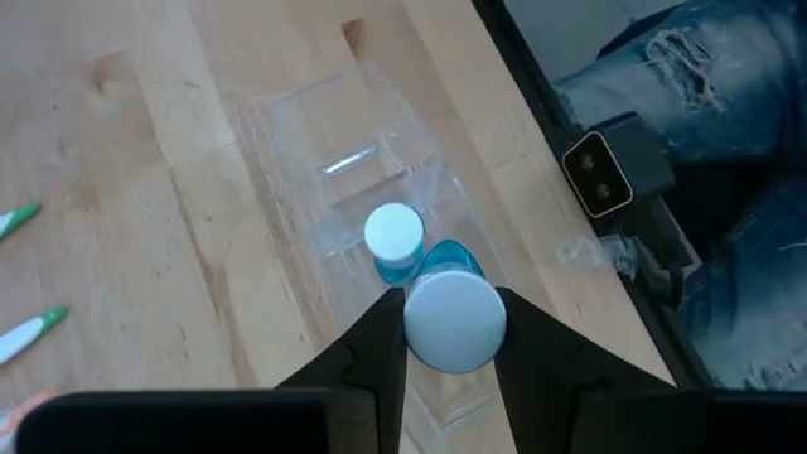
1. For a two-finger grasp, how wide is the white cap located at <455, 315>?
approximately 2.2 cm
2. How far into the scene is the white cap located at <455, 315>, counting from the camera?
approximately 8.7 cm
